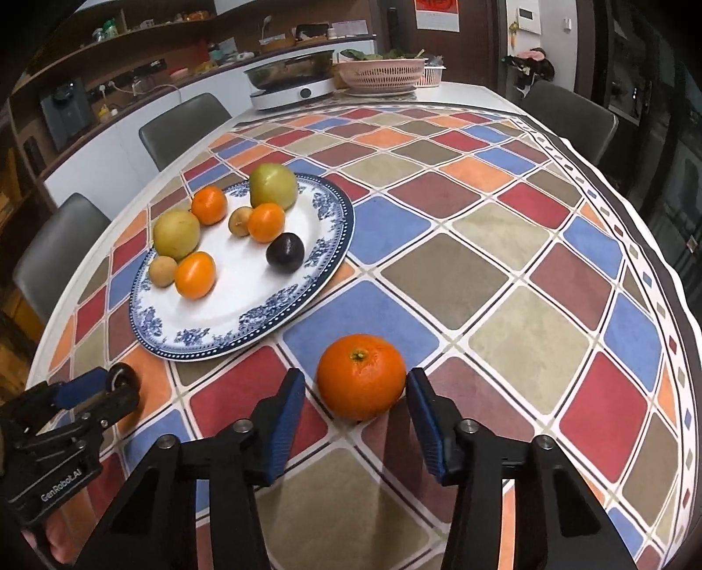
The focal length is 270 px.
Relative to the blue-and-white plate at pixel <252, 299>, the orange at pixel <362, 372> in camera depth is closer.
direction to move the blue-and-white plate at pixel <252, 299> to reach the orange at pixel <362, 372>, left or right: right
